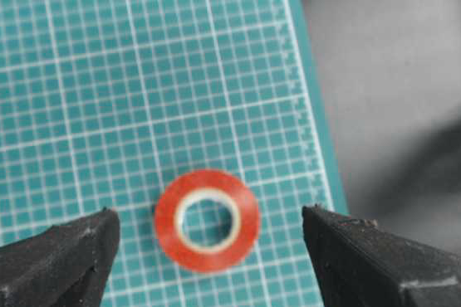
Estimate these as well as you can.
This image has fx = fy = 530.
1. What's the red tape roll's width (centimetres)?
6.0 cm
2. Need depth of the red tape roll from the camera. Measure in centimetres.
30.9 cm
